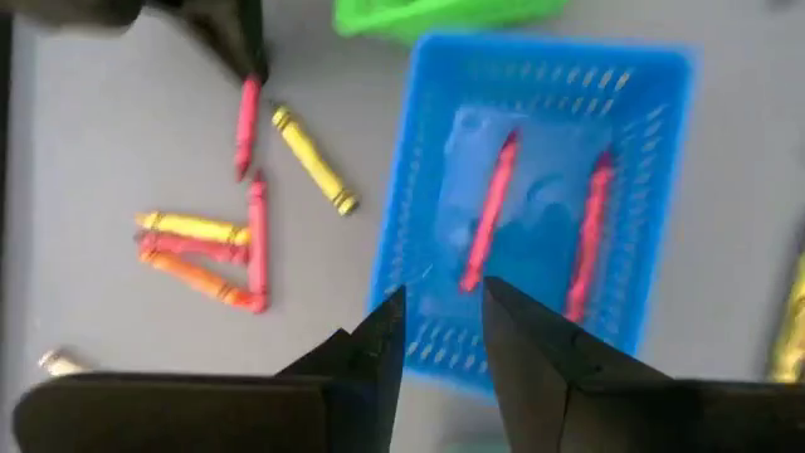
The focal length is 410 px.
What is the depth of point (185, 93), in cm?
27.8
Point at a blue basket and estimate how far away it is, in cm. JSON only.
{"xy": [591, 98], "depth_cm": 19.2}
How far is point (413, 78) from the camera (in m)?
0.179
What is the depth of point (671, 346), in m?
0.202
